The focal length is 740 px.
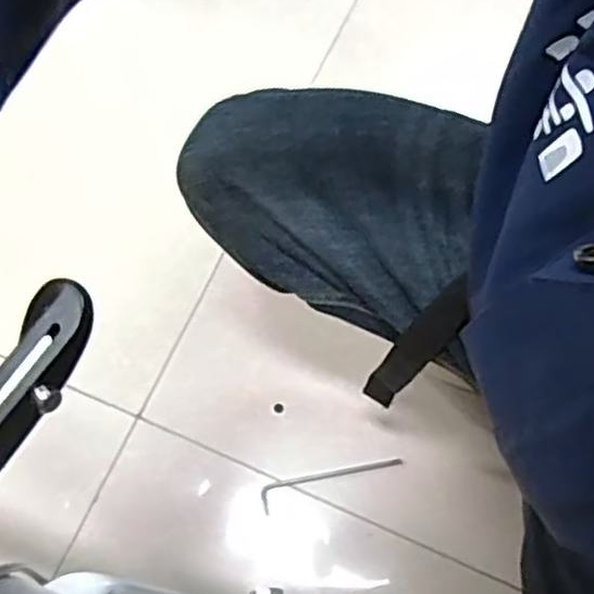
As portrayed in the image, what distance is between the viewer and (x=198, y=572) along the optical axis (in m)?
0.82

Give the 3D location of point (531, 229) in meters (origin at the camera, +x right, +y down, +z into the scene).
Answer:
(0.096, -0.027, 0.305)

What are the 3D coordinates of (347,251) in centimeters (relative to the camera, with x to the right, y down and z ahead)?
(4.1, -3.4, 59.7)

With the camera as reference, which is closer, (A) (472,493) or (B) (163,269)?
(A) (472,493)

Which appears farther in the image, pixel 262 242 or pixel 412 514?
pixel 412 514

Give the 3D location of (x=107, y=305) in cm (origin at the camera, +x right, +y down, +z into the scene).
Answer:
(-24.1, 1.4, 96.2)

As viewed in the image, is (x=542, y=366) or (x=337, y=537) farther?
(x=337, y=537)

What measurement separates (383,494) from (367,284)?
359 mm

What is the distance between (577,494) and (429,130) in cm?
36.7

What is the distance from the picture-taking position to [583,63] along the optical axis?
26.1cm

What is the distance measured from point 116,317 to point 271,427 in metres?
0.25

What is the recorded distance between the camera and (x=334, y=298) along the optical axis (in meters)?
0.63

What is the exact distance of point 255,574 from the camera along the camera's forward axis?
815mm

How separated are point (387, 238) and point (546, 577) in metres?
0.27

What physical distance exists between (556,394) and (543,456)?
0.03m

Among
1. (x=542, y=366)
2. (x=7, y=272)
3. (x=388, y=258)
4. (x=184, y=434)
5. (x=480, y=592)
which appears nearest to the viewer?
(x=542, y=366)

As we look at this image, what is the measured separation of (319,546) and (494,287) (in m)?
0.58

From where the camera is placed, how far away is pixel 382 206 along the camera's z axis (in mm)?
581

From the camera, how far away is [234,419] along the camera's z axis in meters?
0.90

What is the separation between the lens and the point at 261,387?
2.998 ft

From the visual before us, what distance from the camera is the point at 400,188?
0.58 meters

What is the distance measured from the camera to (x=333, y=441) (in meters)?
0.88

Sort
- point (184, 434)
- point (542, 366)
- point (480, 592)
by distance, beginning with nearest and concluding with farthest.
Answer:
point (542, 366)
point (480, 592)
point (184, 434)
